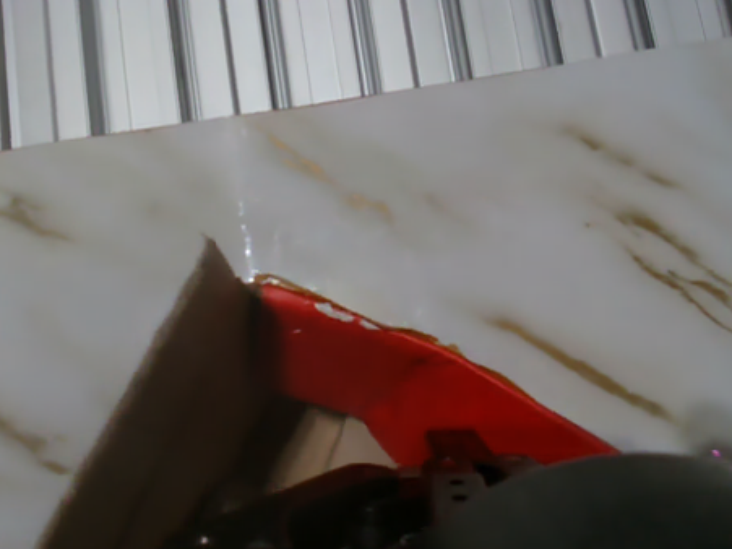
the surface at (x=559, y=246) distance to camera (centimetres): 35.2
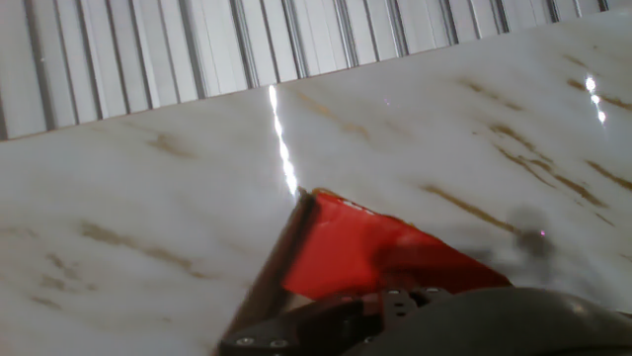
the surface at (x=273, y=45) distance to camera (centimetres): 39.8
